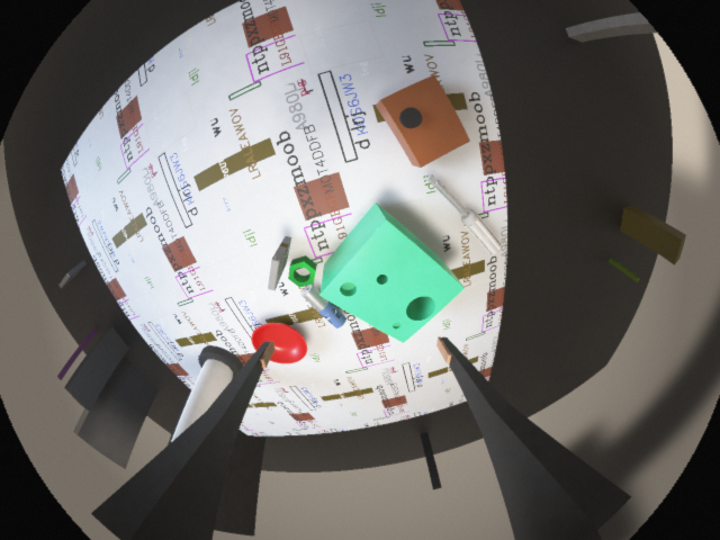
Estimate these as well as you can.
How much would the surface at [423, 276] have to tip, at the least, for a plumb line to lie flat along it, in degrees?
90°

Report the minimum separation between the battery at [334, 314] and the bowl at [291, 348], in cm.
4.4 cm

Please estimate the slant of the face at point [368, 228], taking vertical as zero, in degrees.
0°

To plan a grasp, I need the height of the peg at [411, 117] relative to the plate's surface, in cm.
0.7 cm

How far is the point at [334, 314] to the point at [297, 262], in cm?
8.6 cm

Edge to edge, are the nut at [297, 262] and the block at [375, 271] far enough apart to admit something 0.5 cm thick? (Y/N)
Y

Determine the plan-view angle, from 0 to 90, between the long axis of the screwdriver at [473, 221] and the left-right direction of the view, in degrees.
39°

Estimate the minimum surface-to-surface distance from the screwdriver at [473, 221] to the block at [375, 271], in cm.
5.2 cm

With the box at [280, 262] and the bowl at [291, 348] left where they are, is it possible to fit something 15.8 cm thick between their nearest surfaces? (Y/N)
N

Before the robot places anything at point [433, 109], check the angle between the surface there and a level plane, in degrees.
0°

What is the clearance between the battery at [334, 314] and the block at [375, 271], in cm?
2.9 cm

